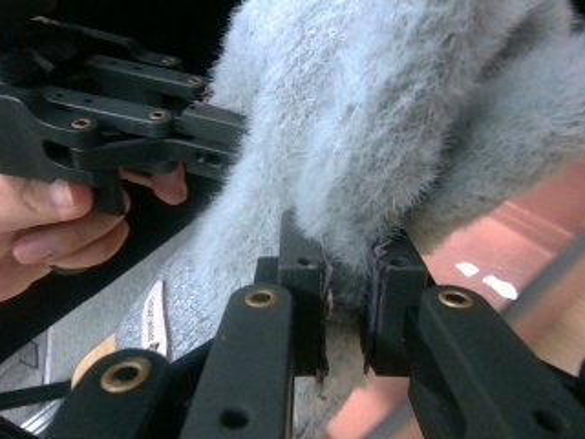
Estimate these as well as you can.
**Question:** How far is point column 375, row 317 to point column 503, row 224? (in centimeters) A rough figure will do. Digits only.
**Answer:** 28

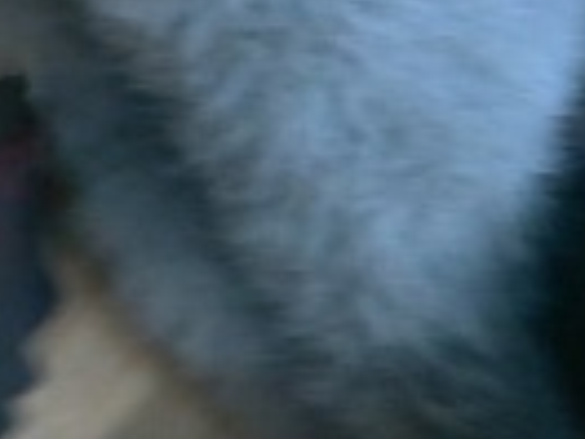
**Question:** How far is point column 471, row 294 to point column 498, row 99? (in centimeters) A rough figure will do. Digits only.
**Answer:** 2

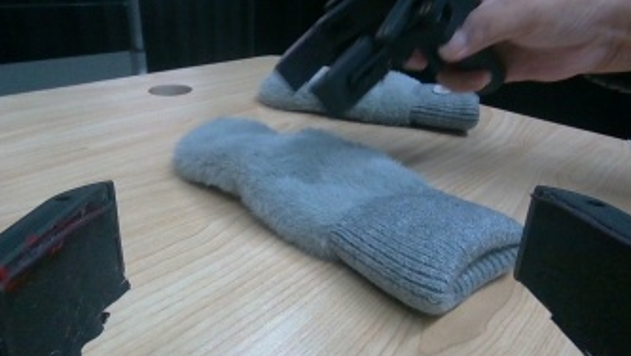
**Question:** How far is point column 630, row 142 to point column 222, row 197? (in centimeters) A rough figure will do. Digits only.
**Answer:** 39

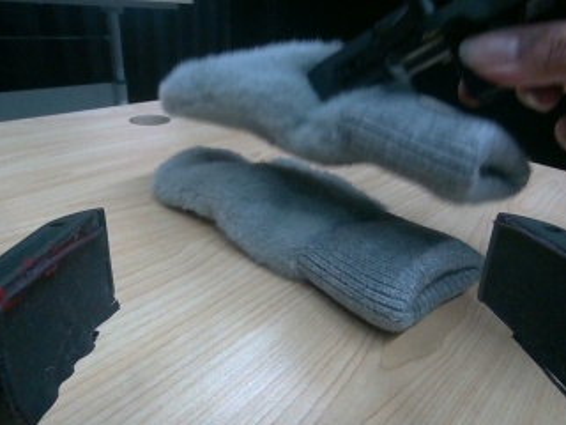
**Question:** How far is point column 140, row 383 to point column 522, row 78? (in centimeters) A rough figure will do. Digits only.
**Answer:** 20

